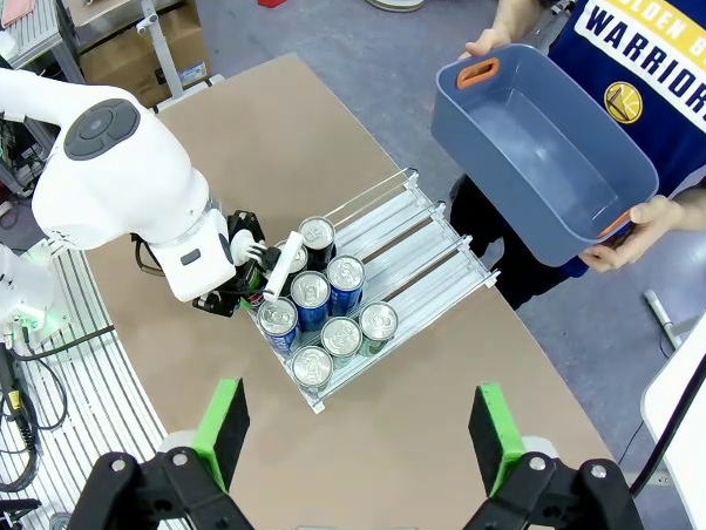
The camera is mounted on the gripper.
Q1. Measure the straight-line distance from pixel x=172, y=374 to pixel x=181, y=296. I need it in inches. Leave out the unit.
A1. 12.0

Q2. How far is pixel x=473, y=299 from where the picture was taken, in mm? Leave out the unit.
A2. 704

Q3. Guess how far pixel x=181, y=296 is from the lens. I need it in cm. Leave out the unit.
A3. 38.7

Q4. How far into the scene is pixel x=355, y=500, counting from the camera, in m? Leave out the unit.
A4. 0.573

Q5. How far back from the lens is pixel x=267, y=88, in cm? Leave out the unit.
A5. 84.9

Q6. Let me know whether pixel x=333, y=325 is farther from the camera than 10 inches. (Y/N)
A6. Y.

